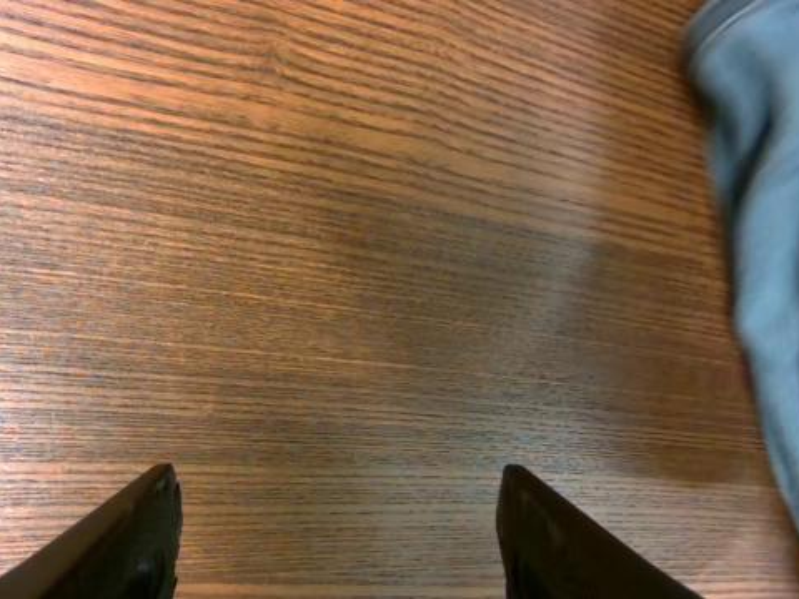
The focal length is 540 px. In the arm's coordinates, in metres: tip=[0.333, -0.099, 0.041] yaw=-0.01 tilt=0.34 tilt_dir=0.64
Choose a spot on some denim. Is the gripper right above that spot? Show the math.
Denim: at (781, 52)
Where the gripper would land: (286, 378)
Error right in the image ≈ 0.146 m
Error up in the image ≈ 0.088 m
Image right, in the arm's axes = (cos(yaw), sin(yaw)) = (cos(-0.01), sin(-0.01)) = (1.000, -0.010)
Image up, in the arm's axes = (-sin(yaw), cos(yaw)) = (0.010, 1.000)
Move = error right × image right + error up × image up = 0.146 × (1.000, -0.010) + 0.088 × (0.010, 1.000) = (0.147, 0.087) m
Target = tip + move = (0.333, -0.099) + (0.147, 0.087) = (0.480, -0.012) m
Length of the move = √(0.147² + 0.087²) = 0.171 m
Lined up (within 0.02 m)? 0.171 ≥ 0.02, so no
